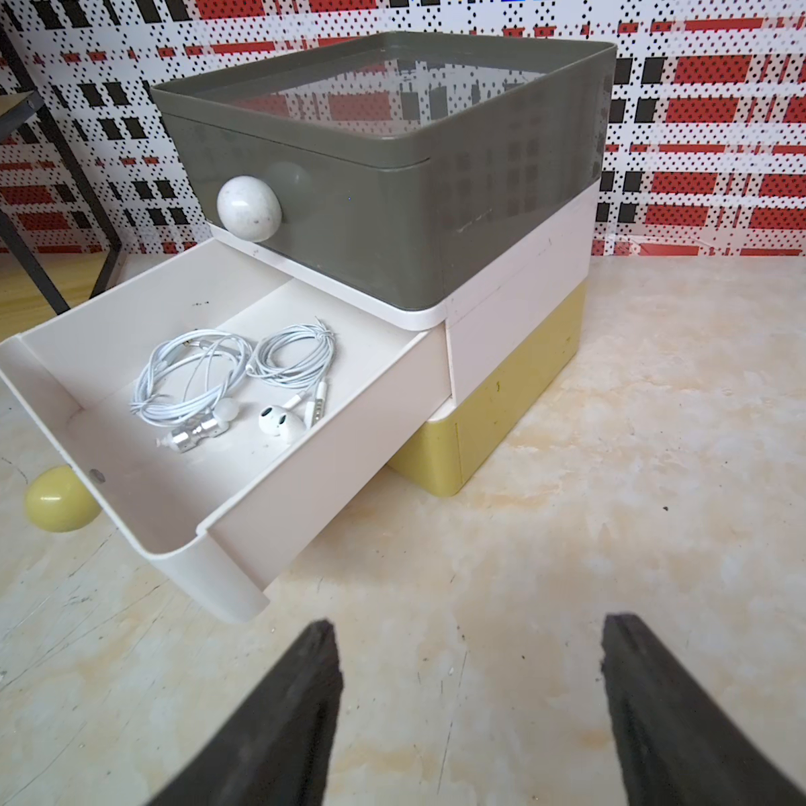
1. If the image were flipped left-to-right, on which side of the white ball knob at [250, 216] would the yellow ball knob at [62, 508] be, left or right?
(A) right
(B) left
A
2. Would moving the gripper rightward in the image take it from the yellow ball knob at [62, 508] toward the white ball knob at [250, 216]?
(A) yes
(B) no
A
